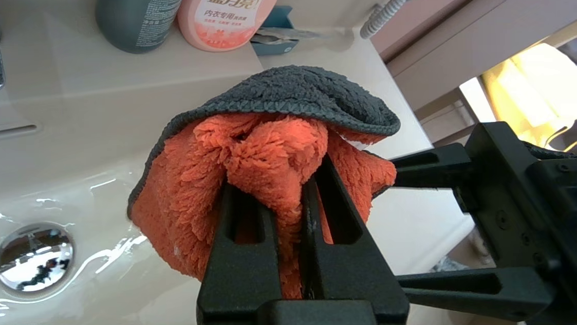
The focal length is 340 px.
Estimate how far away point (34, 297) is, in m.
0.356
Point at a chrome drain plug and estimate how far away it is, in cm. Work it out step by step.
Position in the image: (34, 256)
Opposite edges: (31, 225), (37, 291)
Apparent size = √((37 - 31)² + (291 - 225)²) = 66 px
True size ≈ 7.2 cm
Depth = focal length · true size / apparent size = 340 · 7.2 / 66 = 37.1 cm
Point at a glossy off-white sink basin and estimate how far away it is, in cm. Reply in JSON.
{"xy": [74, 138], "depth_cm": 37.2}
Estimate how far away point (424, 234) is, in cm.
54.9
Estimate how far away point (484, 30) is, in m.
0.825
